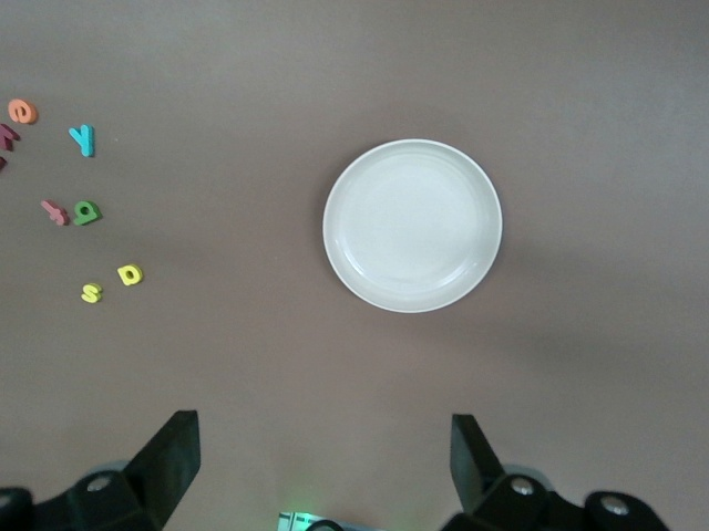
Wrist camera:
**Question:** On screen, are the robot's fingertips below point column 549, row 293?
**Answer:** Yes

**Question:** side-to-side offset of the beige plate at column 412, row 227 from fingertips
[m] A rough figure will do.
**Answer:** 0.08m to the right

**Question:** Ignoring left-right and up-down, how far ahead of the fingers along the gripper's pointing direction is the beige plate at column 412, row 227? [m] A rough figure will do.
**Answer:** Around 0.34m

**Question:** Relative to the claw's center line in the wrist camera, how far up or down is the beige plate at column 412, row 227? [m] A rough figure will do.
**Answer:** 0.07m up

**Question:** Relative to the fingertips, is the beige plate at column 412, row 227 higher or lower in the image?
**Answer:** Higher

